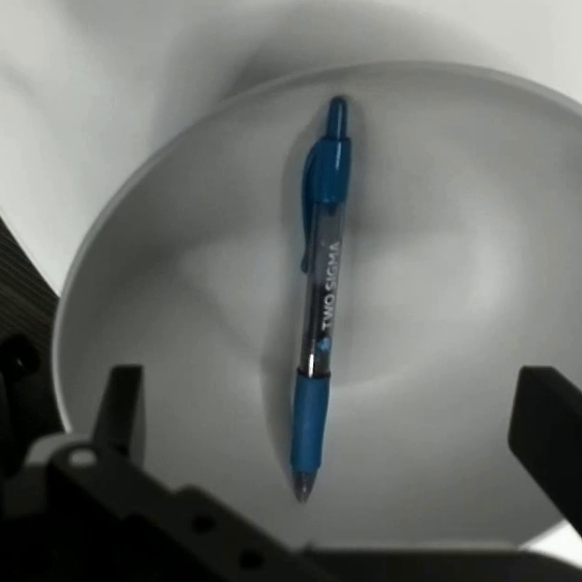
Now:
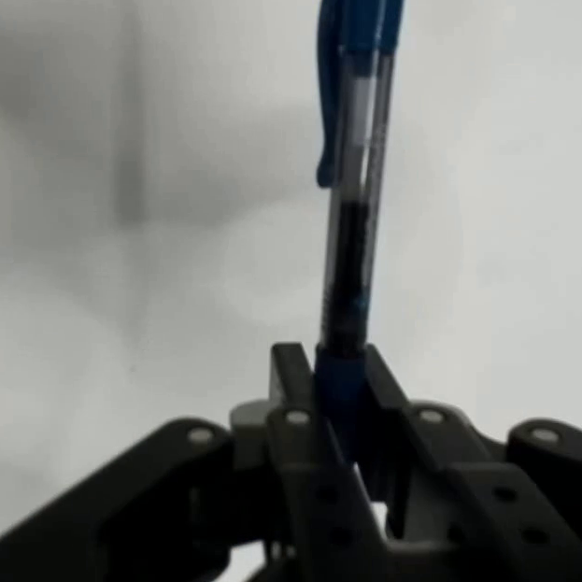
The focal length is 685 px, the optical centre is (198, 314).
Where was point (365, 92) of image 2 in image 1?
moved
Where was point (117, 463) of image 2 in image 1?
on the gripper
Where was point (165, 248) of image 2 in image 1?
out of view
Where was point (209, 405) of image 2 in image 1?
out of view
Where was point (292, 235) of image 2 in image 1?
out of view
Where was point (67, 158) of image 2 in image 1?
out of view
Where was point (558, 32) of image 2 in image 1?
out of view
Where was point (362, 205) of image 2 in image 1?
moved
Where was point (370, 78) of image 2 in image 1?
moved
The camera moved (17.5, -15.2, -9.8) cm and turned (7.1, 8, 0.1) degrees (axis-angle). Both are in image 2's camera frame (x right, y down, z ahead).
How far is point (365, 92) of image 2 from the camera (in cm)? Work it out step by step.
In image 1: it moved, so can't triangulate
Depth by eye ≈ 13.6 cm
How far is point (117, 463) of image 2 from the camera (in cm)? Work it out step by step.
In image 1: it moves with the camera, so can't triangulate
Depth by eye ≈ 11.3 cm
